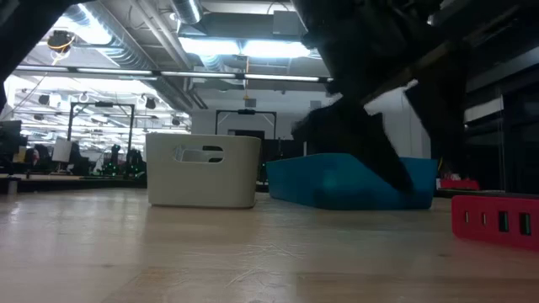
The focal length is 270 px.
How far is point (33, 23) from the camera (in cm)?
33.8
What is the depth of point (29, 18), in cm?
33.2
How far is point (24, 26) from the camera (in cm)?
33.5
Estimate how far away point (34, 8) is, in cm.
32.7
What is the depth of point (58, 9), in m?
0.34
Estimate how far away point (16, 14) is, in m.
0.32
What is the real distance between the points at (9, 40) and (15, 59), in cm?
2.8
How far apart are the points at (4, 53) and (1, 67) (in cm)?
2.3
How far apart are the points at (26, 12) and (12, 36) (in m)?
0.04
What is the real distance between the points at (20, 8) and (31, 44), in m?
0.05
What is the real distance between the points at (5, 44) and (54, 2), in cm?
8.1
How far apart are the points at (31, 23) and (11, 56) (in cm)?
5.6
